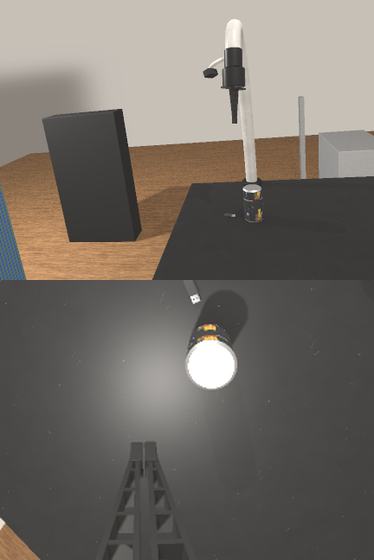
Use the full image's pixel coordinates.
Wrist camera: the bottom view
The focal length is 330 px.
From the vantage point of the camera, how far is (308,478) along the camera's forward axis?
62.4 centimetres

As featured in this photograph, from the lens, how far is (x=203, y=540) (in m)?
0.713

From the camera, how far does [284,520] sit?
0.675 meters

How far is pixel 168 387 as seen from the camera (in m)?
0.555

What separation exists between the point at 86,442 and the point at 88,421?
48mm

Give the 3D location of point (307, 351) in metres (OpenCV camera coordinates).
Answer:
(0.201, -0.109, 0.513)

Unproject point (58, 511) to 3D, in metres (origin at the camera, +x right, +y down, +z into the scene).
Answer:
(-0.293, 0.216, 0.705)

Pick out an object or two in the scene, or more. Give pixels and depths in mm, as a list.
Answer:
- can [211, 358]: 404 mm
- USB stick [190, 290]: 471 mm

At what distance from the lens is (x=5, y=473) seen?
669 millimetres

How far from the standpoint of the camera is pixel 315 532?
69.0cm

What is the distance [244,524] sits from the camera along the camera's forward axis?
2.246ft

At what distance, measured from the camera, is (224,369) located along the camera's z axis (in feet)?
1.342
